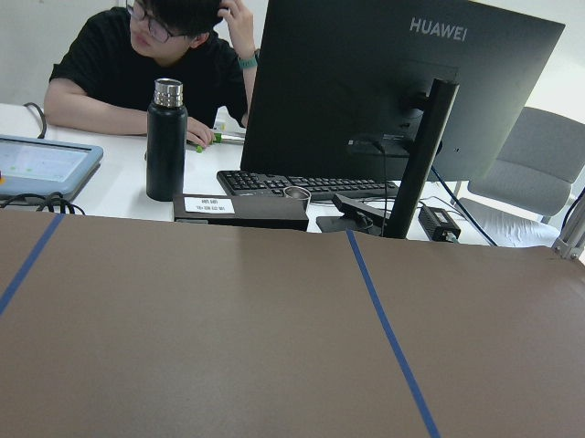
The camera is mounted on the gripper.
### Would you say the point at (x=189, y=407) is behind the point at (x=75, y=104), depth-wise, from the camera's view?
Nope

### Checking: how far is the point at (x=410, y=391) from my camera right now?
Around 40.8 cm

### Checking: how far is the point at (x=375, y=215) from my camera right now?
Around 81.8 cm

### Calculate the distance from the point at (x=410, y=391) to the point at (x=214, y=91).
Around 97.1 cm

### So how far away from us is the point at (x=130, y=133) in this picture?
Around 105.7 cm

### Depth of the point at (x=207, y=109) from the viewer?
Around 117.7 cm

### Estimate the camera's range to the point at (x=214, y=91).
Around 116.1 cm

